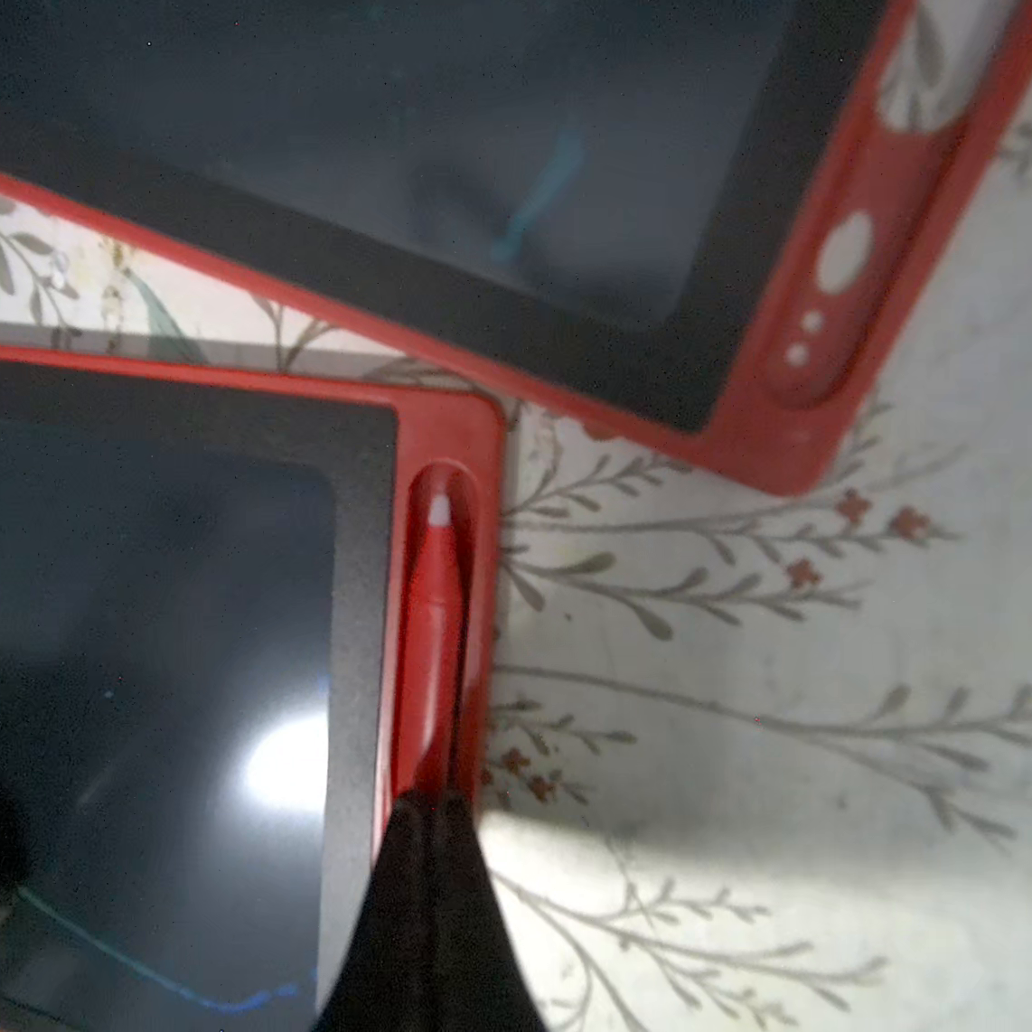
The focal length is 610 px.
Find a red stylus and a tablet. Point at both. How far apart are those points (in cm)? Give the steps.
Red stylus: pixel (430, 668), depth: about 9.1 cm
Tablet: pixel (21, 574), depth: about 11.1 cm
Difference across the image: about 7.5 cm
Depth difference = 11.1 - 9.1 = 2.0 cm
Straight-line distance = sqrt(difference across the image^2 + depth difference^2) = sqrt(7.5^2 + 2.0^2) = 7.8 cm
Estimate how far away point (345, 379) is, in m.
0.092
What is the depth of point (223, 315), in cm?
9.6
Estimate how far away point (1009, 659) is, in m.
0.077
